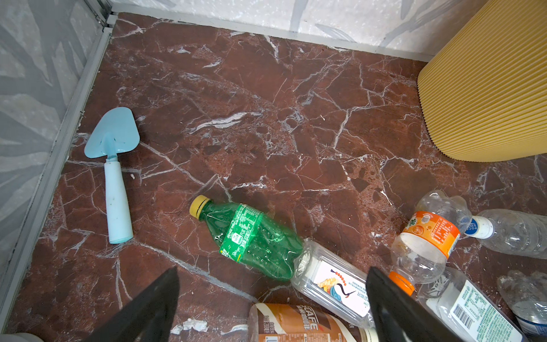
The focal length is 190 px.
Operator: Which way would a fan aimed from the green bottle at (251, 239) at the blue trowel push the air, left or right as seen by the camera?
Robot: left
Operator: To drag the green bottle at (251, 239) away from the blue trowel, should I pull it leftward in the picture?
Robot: no
